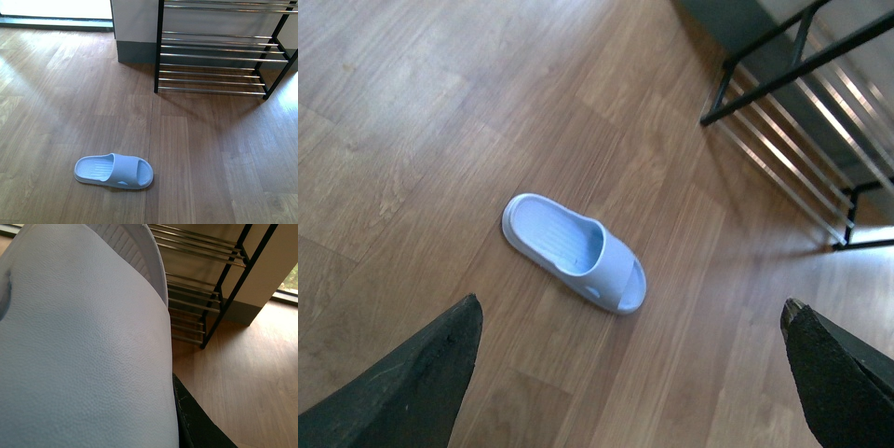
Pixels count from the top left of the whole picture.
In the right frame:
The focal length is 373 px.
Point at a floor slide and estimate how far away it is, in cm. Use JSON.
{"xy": [574, 252], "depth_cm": 53.5}
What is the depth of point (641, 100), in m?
0.670
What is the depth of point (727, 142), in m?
0.782
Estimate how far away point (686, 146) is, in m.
0.708
